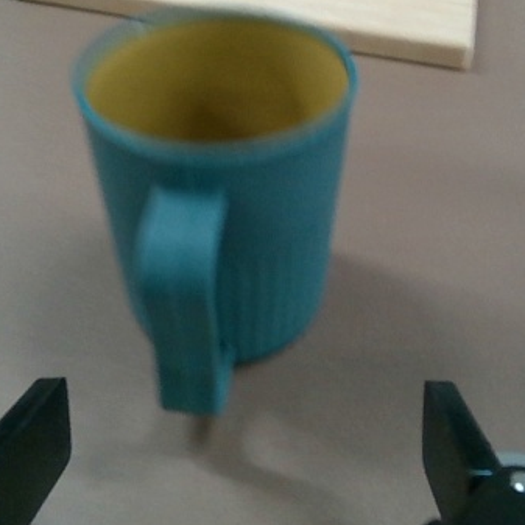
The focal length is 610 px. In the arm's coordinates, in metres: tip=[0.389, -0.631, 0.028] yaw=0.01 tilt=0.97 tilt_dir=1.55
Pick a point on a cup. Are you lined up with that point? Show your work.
Cup: at (217, 212)
Where the gripper would land if lowered vertically: (247, 468)
Offset right in the image ≈ -0.008 m
Offset up in the image ≈ 0.022 m
Image right, in the arm's axes = (cos(yaw), sin(yaw)) = (cos(0.01), sin(0.01)) = (1.000, 0.010)
Image up, in the arm's axes = (-sin(yaw), cos(yaw)) = (-0.010, 1.000)
Move = offset right · image right + offset up · image up = -0.008 · (1.000, 0.010) + 0.022 · (-0.010, 1.000) = (-0.008, 0.022) m
New position = tip + move = (0.389, -0.631) + (-0.008, 0.022) = (0.381, -0.609) m
Distance to move = √((-0.008)² + 0.022²) = 0.023 m
Lined up (within 0.02 m)? 0.023 ≥ 0.02, so no
